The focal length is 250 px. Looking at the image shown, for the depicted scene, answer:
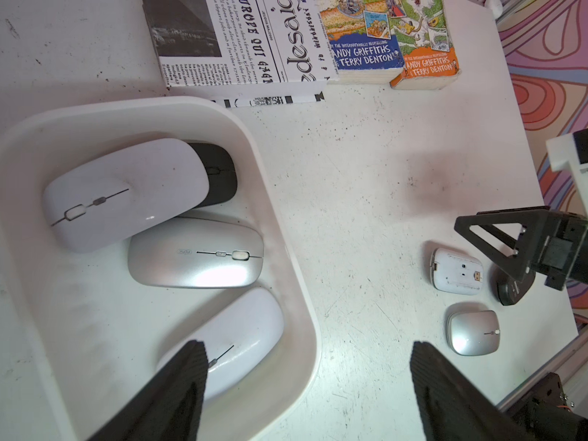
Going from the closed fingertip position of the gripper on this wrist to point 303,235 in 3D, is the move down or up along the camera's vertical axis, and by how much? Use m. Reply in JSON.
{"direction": "up", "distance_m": 0.033}

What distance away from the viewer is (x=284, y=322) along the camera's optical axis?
0.261 m

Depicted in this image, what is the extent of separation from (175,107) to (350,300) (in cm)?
25.5

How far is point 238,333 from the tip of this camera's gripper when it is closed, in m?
0.153

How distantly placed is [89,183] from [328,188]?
8.79 inches

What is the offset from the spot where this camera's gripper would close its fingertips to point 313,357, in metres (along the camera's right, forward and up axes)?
(0.009, 0.120, -0.063)

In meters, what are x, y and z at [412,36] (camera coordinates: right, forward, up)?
(0.187, 0.366, 0.271)

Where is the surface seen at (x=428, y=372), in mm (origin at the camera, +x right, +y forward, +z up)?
(46, 80, -48)

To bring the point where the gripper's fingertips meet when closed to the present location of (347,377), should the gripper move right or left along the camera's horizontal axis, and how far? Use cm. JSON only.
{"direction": "right", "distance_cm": 5.3}

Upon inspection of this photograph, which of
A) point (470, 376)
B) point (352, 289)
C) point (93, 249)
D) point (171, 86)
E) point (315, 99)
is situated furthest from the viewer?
point (470, 376)

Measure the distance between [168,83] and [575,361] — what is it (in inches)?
31.33

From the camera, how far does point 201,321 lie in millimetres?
241

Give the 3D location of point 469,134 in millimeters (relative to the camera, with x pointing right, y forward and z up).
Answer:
(325, 424, 148)

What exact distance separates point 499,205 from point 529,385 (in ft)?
0.956

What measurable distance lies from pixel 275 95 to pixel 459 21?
0.468 metres

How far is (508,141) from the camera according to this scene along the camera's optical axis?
466mm

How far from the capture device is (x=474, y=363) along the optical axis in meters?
0.349

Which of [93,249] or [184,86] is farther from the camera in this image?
[184,86]

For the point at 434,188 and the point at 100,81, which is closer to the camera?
the point at 100,81

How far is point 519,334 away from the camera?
1.294ft

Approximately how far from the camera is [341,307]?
0.947 ft

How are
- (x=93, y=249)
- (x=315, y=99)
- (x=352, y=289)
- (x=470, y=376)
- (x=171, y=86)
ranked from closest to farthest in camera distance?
(x=93, y=249) → (x=171, y=86) → (x=352, y=289) → (x=315, y=99) → (x=470, y=376)

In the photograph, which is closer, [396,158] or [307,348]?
[307,348]

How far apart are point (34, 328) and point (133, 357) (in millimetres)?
83

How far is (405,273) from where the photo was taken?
328 millimetres

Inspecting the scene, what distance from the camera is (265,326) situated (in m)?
0.241

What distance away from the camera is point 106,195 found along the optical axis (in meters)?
0.198
